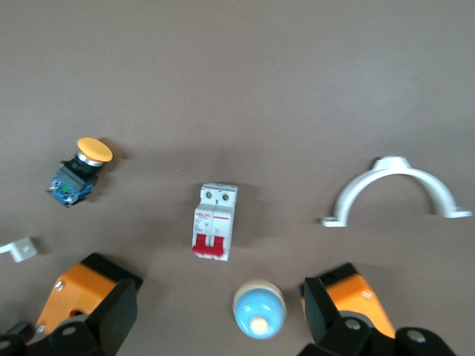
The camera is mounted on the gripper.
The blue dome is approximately 6.3cm in width.
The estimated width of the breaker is 3.9cm.
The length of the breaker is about 7.8cm.
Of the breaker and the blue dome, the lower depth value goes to the breaker.
